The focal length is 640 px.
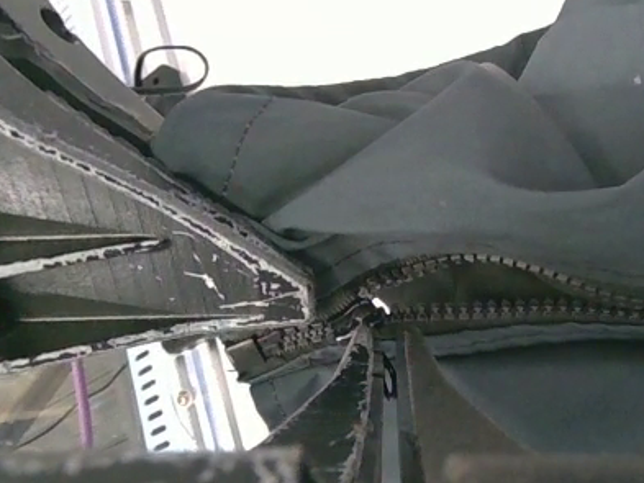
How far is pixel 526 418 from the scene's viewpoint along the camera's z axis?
20.6 centimetres

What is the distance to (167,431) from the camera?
44.0 cm

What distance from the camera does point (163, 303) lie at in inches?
5.20

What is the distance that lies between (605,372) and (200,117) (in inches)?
6.12

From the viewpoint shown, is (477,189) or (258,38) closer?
(477,189)

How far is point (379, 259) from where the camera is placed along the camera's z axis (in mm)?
148

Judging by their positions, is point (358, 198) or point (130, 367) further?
point (130, 367)

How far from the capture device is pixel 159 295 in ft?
0.430

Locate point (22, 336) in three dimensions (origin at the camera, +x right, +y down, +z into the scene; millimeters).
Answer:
(-61, 20, 137)

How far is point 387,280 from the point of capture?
0.153 metres

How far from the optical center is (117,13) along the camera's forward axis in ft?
1.722

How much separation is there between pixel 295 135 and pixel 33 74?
0.170 ft

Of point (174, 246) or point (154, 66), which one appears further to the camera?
point (154, 66)

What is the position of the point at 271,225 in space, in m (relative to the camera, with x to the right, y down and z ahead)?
(-0.011, -0.003, 0.141)

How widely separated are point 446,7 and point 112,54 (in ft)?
0.950

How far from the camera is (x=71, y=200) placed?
0.121 m

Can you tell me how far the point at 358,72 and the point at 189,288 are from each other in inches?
10.75
